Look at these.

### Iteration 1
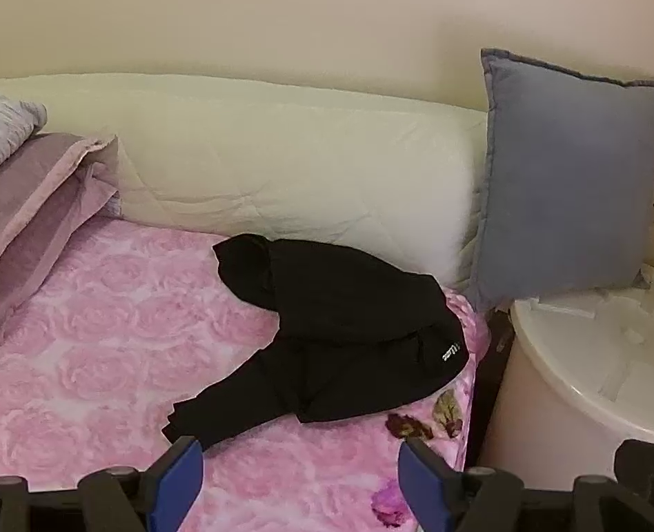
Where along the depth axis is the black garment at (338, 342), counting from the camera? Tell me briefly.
It's about 72.8 cm away.
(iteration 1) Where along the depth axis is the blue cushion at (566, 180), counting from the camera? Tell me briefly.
That's 78.1 cm.
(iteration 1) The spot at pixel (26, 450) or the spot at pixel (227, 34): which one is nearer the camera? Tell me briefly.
The spot at pixel (26, 450) is the nearer one.

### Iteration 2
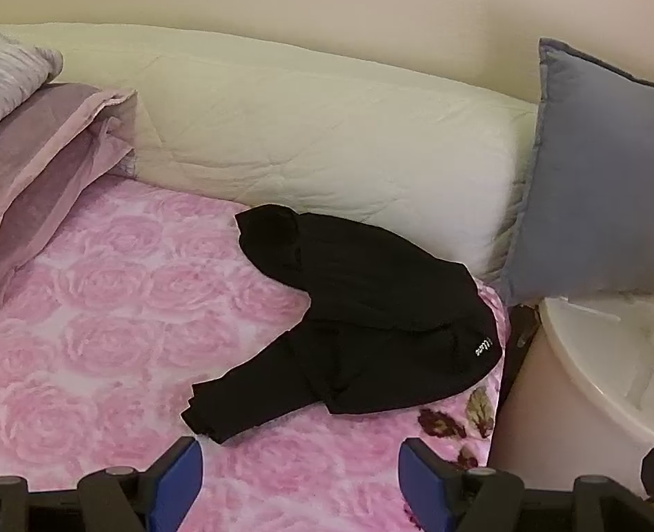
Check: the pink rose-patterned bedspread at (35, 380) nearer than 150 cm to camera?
Yes.
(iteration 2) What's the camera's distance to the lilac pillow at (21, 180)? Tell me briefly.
I'd say 71.7 cm.

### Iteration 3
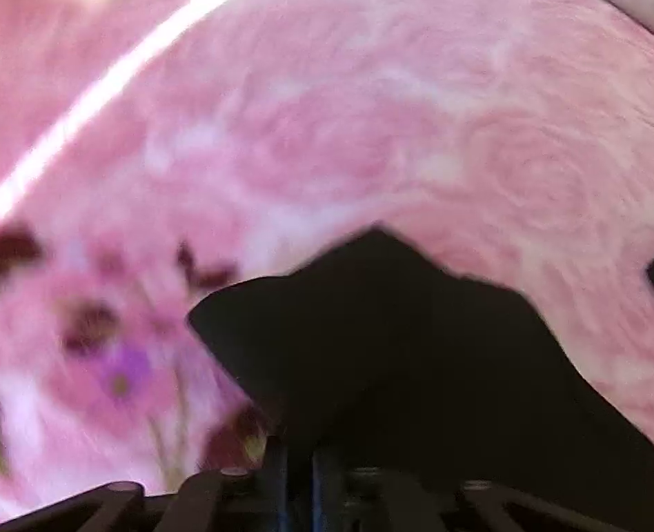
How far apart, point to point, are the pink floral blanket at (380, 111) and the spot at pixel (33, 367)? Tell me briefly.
Looks like 23.9 cm.
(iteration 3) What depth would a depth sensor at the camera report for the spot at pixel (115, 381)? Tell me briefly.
I'd estimate 18.1 cm.

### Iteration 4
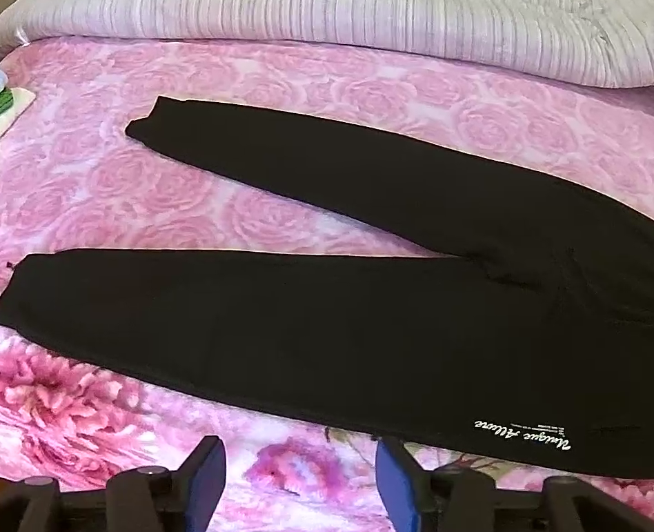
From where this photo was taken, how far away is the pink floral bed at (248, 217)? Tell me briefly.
Maybe 65.8 cm.
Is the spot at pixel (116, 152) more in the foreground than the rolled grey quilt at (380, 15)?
Yes.
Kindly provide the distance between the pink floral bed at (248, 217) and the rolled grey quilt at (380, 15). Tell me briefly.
Roughly 52.7 cm.
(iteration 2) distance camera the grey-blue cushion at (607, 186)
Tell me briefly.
I'd say 74.3 cm.
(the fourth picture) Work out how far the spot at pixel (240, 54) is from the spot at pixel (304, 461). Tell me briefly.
The distance is about 78.5 cm.
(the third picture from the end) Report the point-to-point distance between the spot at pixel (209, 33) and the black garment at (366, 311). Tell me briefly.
Around 64.0 cm.
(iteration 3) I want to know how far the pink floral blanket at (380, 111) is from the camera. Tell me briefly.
Approximately 30.7 cm.
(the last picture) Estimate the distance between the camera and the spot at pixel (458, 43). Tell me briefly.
89.9 cm.
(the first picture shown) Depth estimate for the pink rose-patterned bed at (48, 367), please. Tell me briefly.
Roughly 71.9 cm.
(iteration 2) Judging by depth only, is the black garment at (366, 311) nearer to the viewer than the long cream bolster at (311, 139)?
Yes.
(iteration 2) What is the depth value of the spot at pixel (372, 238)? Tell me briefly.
Around 81.7 cm.
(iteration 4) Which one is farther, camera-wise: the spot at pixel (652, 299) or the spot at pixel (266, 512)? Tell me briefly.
The spot at pixel (652, 299) is the farther one.
